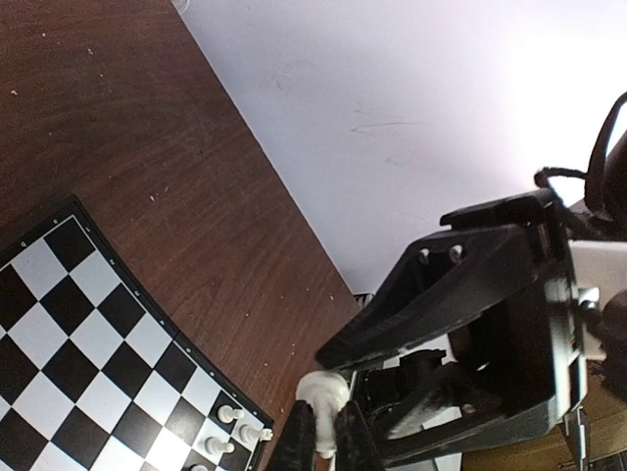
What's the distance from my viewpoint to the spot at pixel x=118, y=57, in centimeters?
Looking through the camera, the spot at pixel x=118, y=57 is about 28.8 centimeters away.

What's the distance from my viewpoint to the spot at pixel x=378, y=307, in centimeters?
Looking through the camera, the spot at pixel x=378, y=307 is about 12.2 centimeters away.

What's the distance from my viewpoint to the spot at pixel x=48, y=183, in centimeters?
Looking through the camera, the spot at pixel x=48, y=183 is about 19.7 centimeters away.

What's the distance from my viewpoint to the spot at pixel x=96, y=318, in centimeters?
Looking through the camera, the spot at pixel x=96, y=318 is about 19.3 centimeters away.

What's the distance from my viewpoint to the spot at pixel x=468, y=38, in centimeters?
Looking through the camera, the spot at pixel x=468, y=38 is about 40.4 centimeters away.

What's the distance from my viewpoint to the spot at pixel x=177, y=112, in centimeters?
Looking through the camera, the spot at pixel x=177, y=112 is about 35.7 centimeters away.

